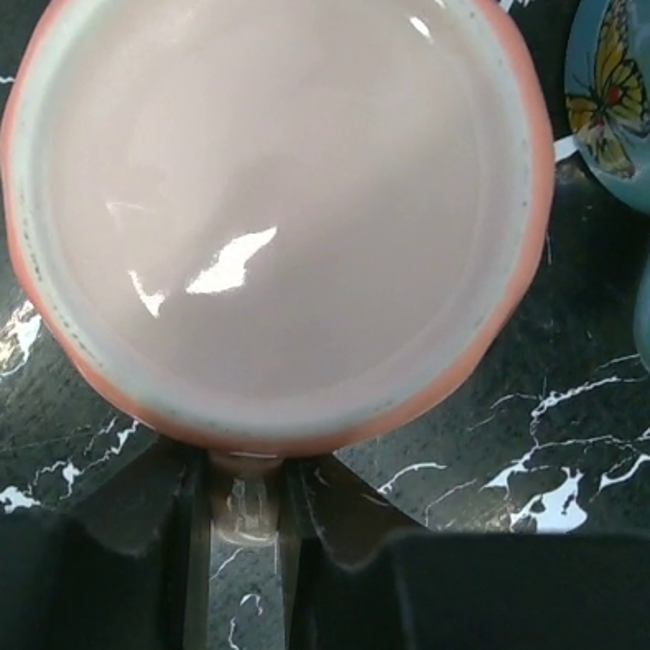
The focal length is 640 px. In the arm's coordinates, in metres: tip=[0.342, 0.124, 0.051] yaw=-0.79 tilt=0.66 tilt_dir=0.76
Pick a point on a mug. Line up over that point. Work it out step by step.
Mug: pixel (277, 140)
Going straight down, the gripper lands at: (250, 418)
Error right in the picture ≈ 0.003 m
Error up in the picture ≈ 0.058 m
Picture right, in the arm's axes = (cos(yaw), sin(yaw)) = (cos(-0.79), sin(-0.79)) = (0.704, -0.710)
Picture up, in the arm's axes = (-sin(yaw), cos(yaw)) = (0.710, 0.704)
Move = error right · picture right + error up · picture up = 0.003 · (0.704, -0.710) + 0.058 · (0.710, 0.704) = (0.043, 0.039) m
Goal = tip + move = (0.342, 0.124) + (0.043, 0.039) = (0.385, 0.163) m
Distance to move = √(0.043² + 0.039²) = 0.058 m
Lined up before the move (within 0.02 m)? 0.058 ≥ 0.02, so no
